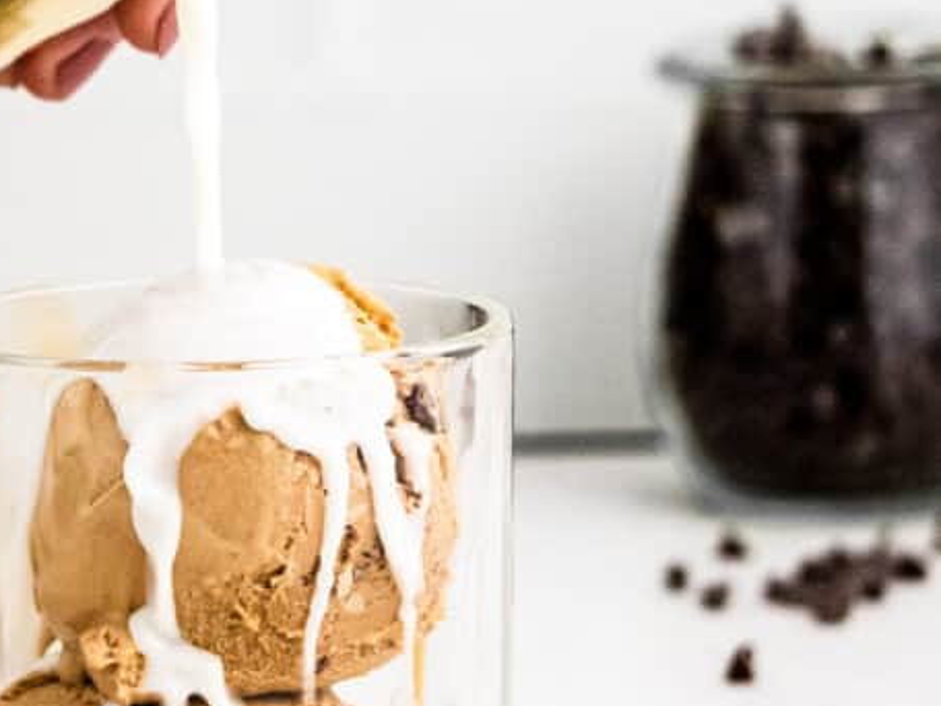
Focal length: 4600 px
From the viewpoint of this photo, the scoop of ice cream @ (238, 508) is 56 centimeters away.
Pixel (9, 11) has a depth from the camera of 62 centimeters.
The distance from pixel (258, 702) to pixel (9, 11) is 11 centimeters.
